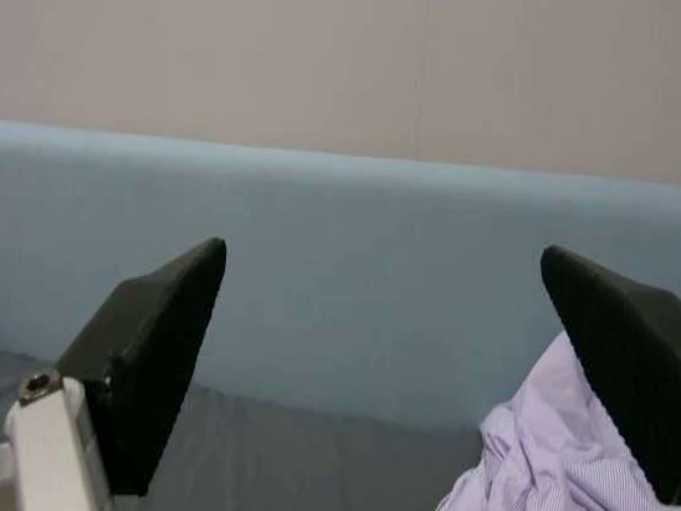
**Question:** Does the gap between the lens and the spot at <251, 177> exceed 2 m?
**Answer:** no

